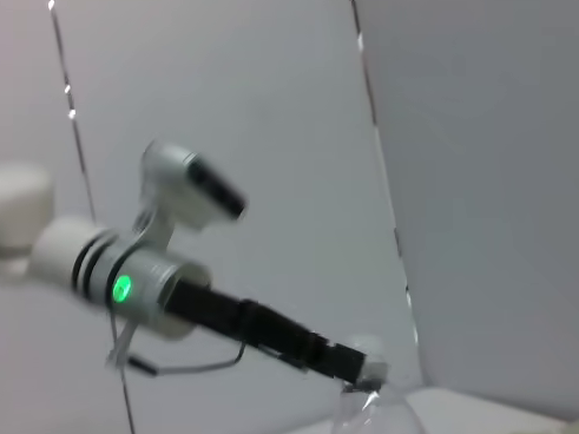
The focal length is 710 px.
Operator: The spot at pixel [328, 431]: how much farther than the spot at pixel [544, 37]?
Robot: 190 mm
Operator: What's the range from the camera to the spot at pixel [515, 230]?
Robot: 816 mm
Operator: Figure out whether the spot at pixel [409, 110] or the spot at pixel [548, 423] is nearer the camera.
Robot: The spot at pixel [548, 423]
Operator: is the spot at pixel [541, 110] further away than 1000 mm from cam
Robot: No
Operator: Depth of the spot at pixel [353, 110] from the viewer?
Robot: 1001 mm
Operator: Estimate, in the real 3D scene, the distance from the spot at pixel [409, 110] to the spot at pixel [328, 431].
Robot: 433 mm
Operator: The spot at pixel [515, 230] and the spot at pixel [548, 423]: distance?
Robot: 217 mm
